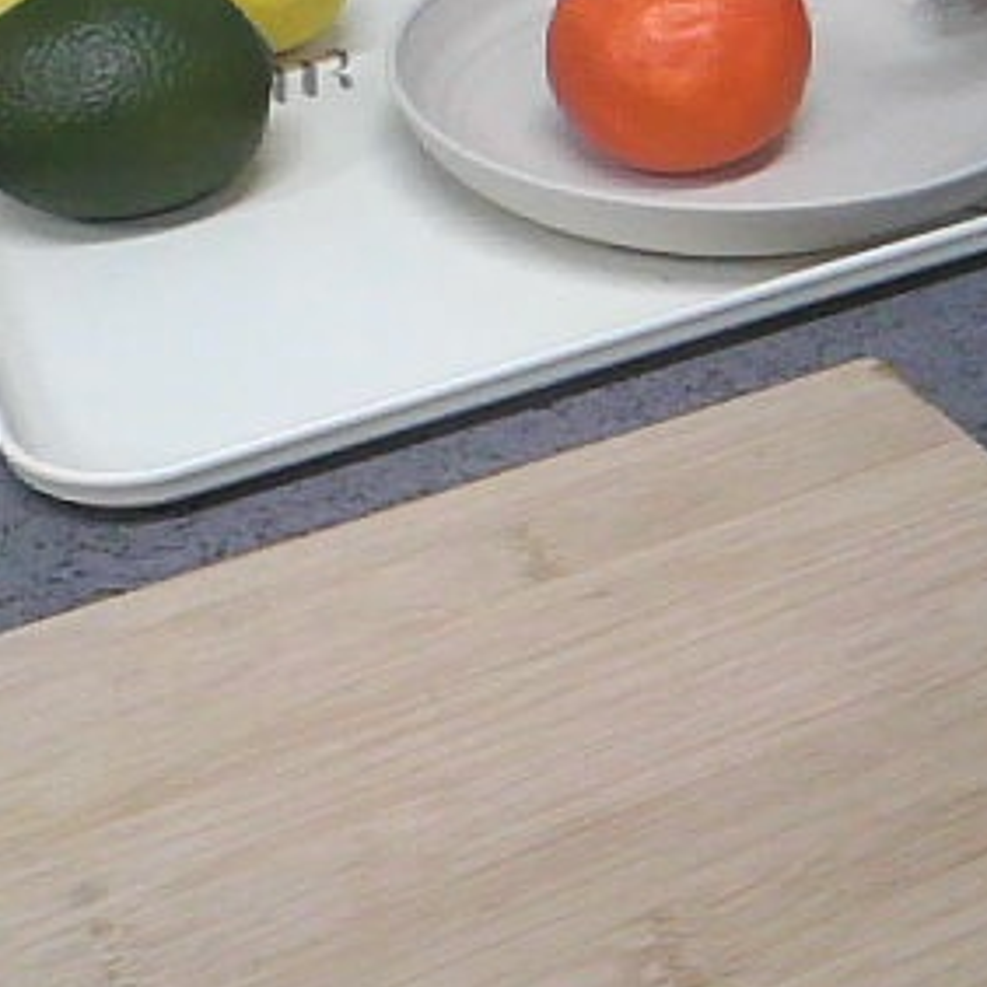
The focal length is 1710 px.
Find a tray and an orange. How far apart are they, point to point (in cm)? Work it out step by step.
Tray: at (355, 302), depth ≈ 43.6 cm
Orange: at (684, 29), depth ≈ 43.9 cm
Gap across the image ≈ 10.9 cm
Depth gap = 43.9 - 43.6 = 0.3 cm
Straight-line distance = sqrt(gap across the image^2 + depth gap^2) = sqrt(10.9^2 + 0.3^2) = 10.9 cm
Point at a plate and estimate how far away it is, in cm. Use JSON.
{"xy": [939, 99], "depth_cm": 50.9}
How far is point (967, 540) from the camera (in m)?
0.332
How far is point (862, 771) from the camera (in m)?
0.287
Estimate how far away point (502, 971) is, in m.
0.258
